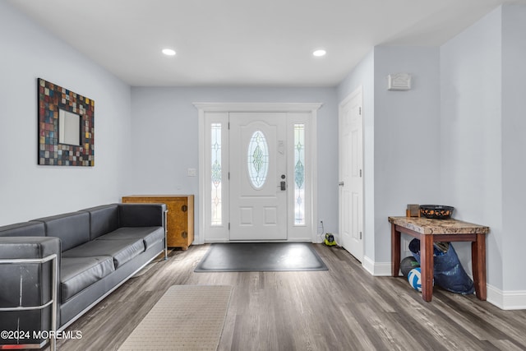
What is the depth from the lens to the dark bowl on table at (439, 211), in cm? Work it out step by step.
Edges: (419, 211), (453, 212)
True size across the view ≈ 34.4 cm
Apparent size = √((453 - 419)² + (212 - 211)²) = 34 px
Focal length ≈ 280 px
Depth = focal length × true size / apparent size = 280 × 34.4 / 34 = 283.3 cm
